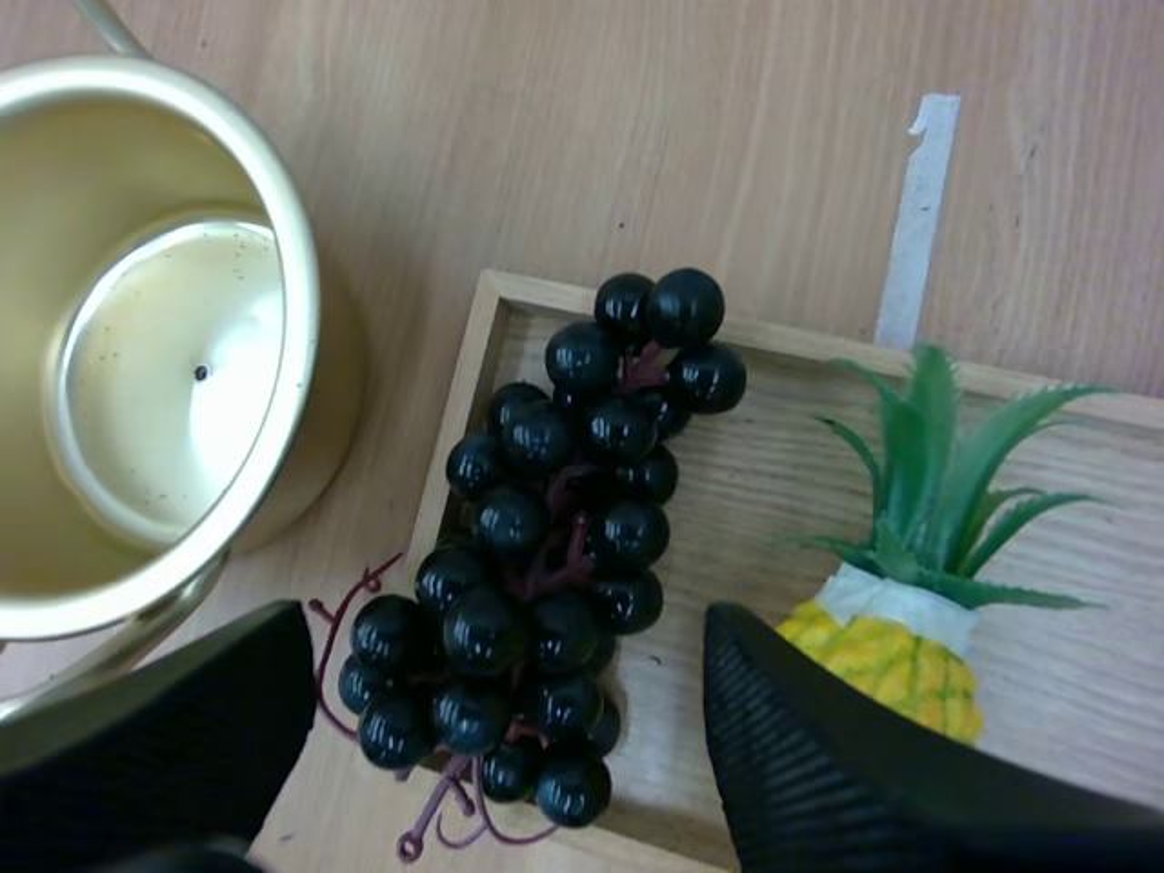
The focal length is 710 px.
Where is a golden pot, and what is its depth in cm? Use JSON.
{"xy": [179, 359], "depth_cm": 26.3}
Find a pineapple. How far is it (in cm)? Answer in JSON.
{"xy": [892, 619], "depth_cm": 16.0}
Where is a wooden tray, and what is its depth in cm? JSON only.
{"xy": [1073, 681], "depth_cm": 19.6}
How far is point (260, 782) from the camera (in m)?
0.10
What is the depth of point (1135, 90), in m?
0.22
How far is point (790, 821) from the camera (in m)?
0.08
